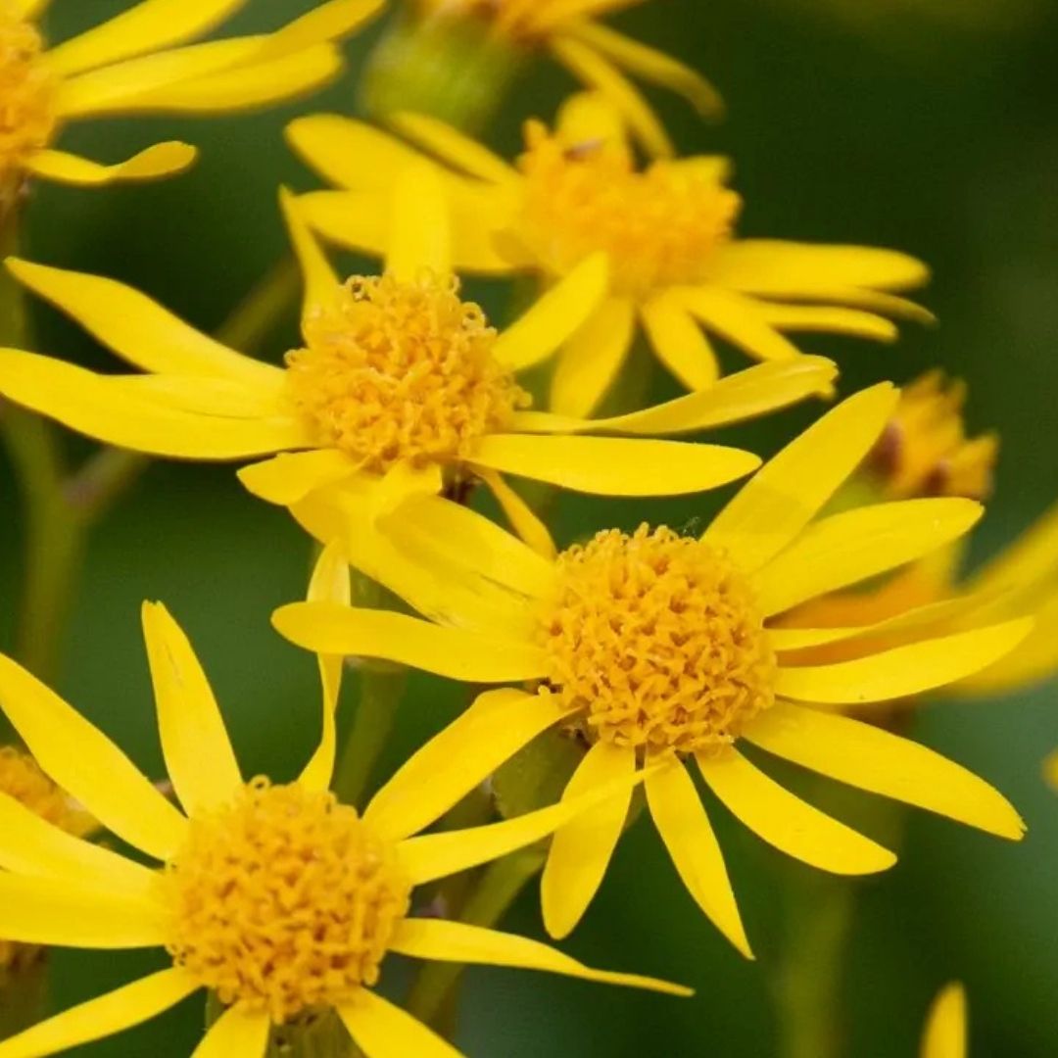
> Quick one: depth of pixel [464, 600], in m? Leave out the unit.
0.101
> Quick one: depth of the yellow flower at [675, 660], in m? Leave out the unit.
0.101
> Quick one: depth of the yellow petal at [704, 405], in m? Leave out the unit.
0.103
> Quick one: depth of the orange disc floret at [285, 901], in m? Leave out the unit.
0.096
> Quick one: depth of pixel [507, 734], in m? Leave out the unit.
0.097
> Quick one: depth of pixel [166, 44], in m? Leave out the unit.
0.115
